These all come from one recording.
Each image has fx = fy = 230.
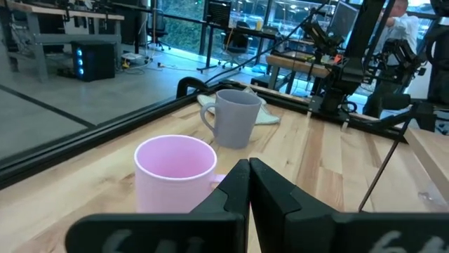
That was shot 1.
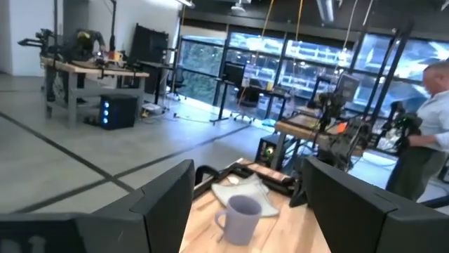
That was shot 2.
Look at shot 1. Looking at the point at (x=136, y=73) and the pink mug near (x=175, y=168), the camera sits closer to the pink mug near (x=175, y=168).
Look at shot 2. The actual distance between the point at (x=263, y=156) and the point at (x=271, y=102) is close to two hundred thirty-one centimetres.
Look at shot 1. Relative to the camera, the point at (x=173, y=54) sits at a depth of five hundred three centimetres.
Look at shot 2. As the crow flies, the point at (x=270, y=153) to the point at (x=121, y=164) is one hundred sixty-four centimetres.
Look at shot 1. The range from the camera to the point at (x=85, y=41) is two hundred eighty-two centimetres.
